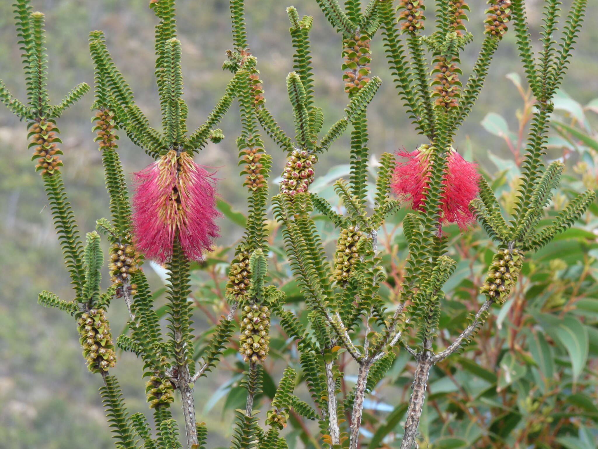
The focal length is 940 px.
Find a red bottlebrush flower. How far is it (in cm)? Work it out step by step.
Pixel: (175, 208)
Endpoints: (168, 260), (176, 152)
Size in pixels = sqrt((176 - 168)**2 + (260 - 152)**2) = 108 px
True size ~ 6.2 cm
Depth = focal length * true size / size in pixels = 940 * 6.2 / 108 = 54.0 cm
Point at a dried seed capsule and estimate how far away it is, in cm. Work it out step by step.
Pixel: (96, 340)
Endpoints: (91, 309), (102, 370)
Size in pixels = sqrt((102 - 91)**2 + (370 - 309)**2) = 62 px
True size ~ 3.5 cm
Depth = focal length * true size / size in pixels = 940 * 3.5 / 62 = 53.1 cm
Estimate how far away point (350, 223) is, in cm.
54.9
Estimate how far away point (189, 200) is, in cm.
54.1
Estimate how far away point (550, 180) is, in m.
0.55
